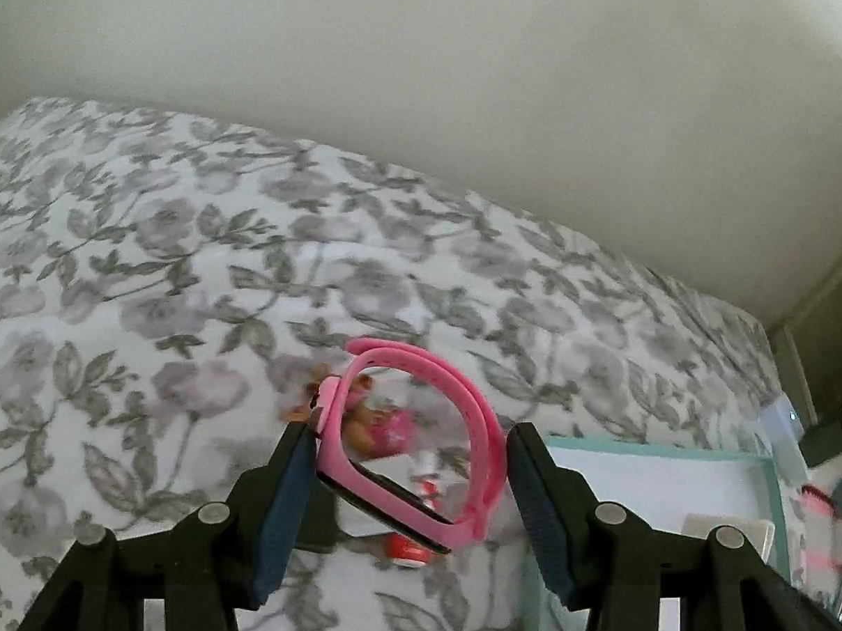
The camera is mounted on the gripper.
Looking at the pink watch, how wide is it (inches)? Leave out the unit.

2.3

